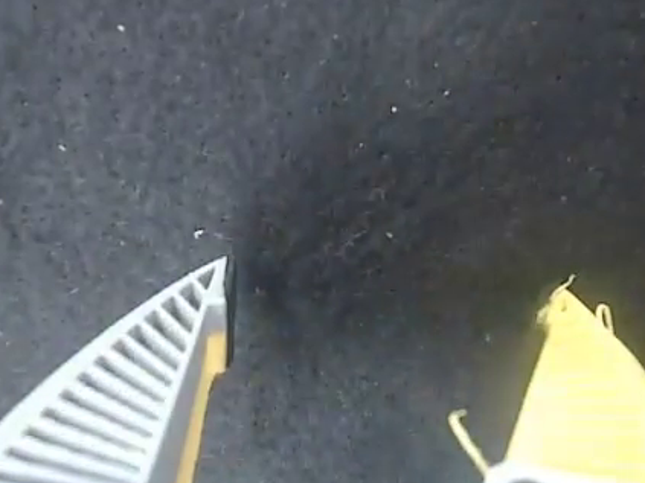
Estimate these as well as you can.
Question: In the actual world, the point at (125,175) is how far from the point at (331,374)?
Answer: roughly 2.2 in

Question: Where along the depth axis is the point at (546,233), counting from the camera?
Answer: roughly 5.1 in

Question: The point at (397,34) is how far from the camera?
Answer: roughly 4.7 in

